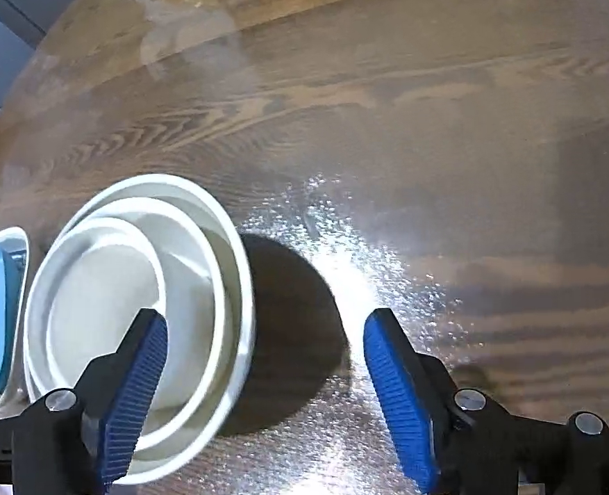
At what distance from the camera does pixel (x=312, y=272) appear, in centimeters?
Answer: 20.7 cm or so.
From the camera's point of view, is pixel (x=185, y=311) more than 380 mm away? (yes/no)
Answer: no
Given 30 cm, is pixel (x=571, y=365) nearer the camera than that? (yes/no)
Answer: yes
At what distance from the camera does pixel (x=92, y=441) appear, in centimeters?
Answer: I'd say 6.9 cm.
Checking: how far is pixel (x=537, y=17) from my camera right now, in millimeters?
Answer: It's 200 mm away.
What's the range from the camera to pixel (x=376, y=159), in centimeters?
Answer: Depth: 21.3 cm.
